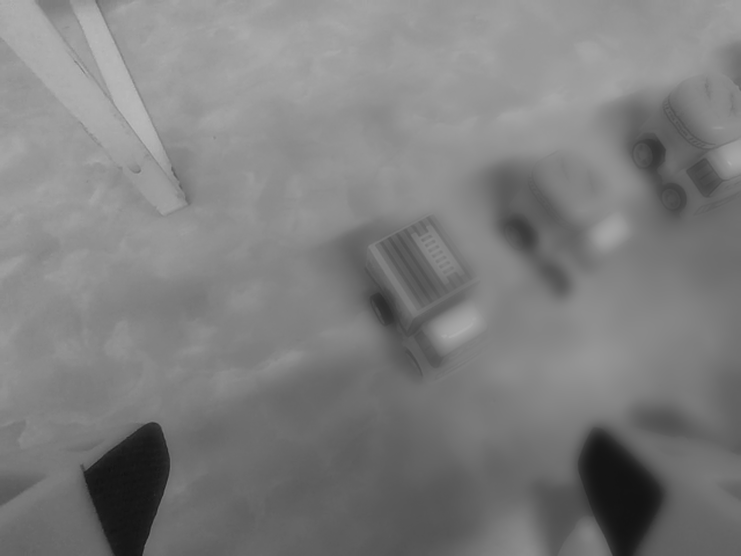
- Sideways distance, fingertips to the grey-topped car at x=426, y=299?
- Right 1.5 centimetres
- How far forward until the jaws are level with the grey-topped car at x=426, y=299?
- 5.3 centimetres
